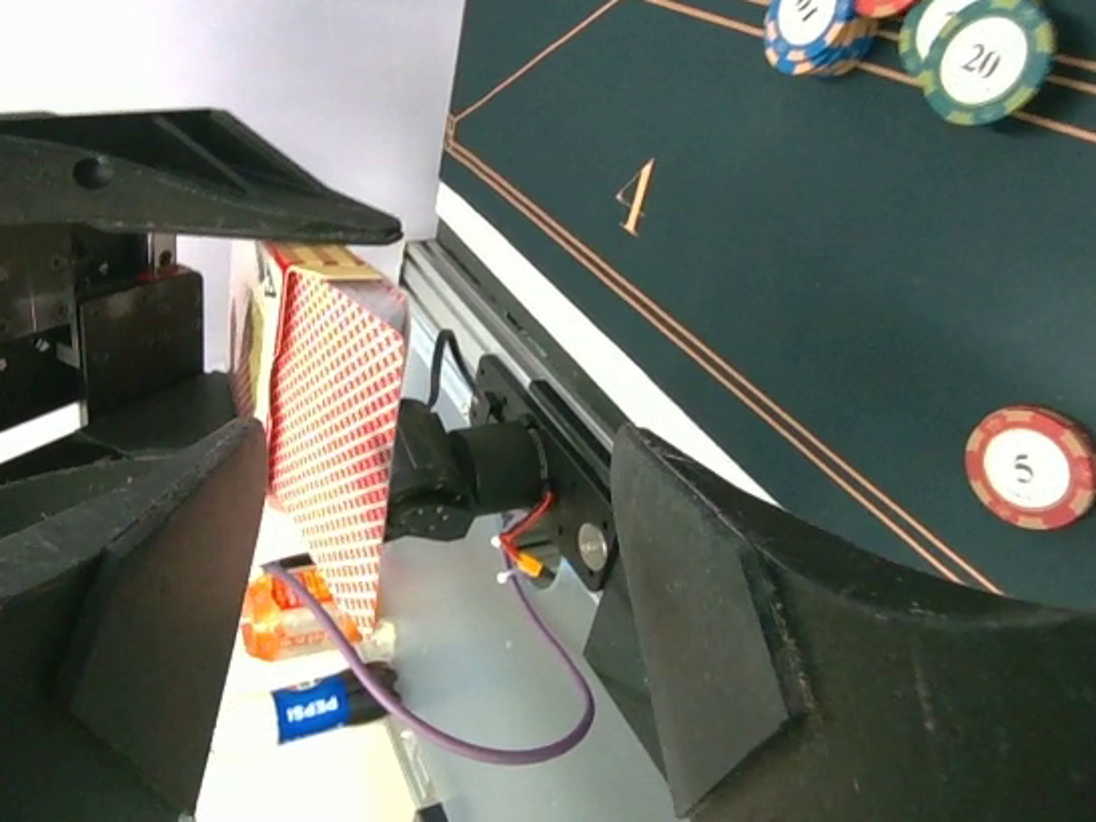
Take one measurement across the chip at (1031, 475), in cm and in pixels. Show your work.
Physical span ≈ 4.1 cm
Opposite edges: (1031, 407), (1031, 528)
Span in pixels = 528 - 407 = 121 px
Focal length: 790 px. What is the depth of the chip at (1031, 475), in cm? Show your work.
Distance from the camera = focal length · physical span / span in pixels = 790 · 4.1 / 121 = 26.8 cm
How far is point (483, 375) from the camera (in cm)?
63.3
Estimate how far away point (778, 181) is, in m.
0.358
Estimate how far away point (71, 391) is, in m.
0.237
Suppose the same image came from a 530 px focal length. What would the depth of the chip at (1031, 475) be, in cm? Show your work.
Distance from the camera = focal length · physical span / span in pixels = 530 · 4.1 / 121 = 18.0 cm
